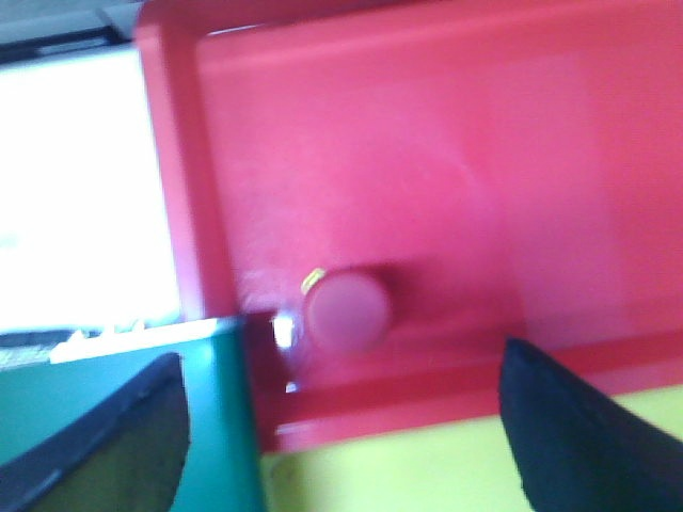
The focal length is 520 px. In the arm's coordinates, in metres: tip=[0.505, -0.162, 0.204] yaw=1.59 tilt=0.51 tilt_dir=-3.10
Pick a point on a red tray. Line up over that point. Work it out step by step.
Red tray: at (475, 155)
Spot straight below the gripper: (353, 358)
Error right in the image ~ 0.072 m
Error up in the image ~ 0.108 m
Image right, in the arm's axes = (cos(yaw), sin(yaw)) = (cos(1.59), sin(1.59)) = (-0.019, 1.000)
Image up, in the arm's axes = (-sin(yaw), cos(yaw)) = (-1.000, -0.019)
Move = error right * image right + error up * image up = 0.072 * (-0.019, 1.000) + 0.108 * (-1.000, -0.019) = (-0.109, 0.070) m
Goal = tip + move = (0.505, -0.162) + (-0.109, 0.070) = (0.396, -0.092) m
Distance to move = sqrt((-0.109)**2 + 0.070**2) = 0.130 m
Already lined up (within 0.02 m)? 0.130 >= 0.02, so no
